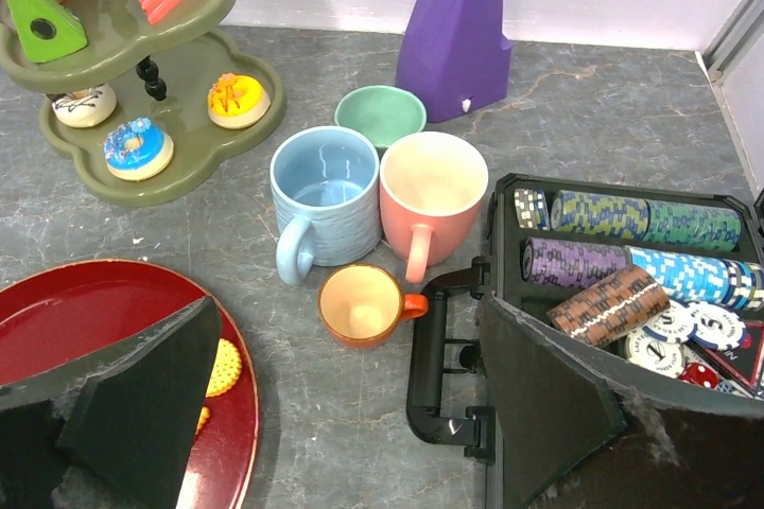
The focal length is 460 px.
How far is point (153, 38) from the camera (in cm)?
37.5
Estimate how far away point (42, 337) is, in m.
0.400
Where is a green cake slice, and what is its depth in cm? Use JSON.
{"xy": [46, 27], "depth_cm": 36.8}
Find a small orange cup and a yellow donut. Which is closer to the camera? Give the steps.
Small orange cup: at (363, 304), depth ≈ 35.0 cm
Yellow donut: at (238, 98), depth ≈ 49.8 cm
Compare the depths: 35.0 < 49.8
Answer: small orange cup
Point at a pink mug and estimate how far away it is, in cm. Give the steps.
Location: (432, 191)
Edges: (434, 132), (434, 264)
Span in pixels = 264 − 132 = 132 px
True span ≈ 10.8 cm
Distance = focal length × true span ÷ span in pixels = 460 × 10.8 ÷ 132 = 37.6 cm
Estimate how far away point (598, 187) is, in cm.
39.8
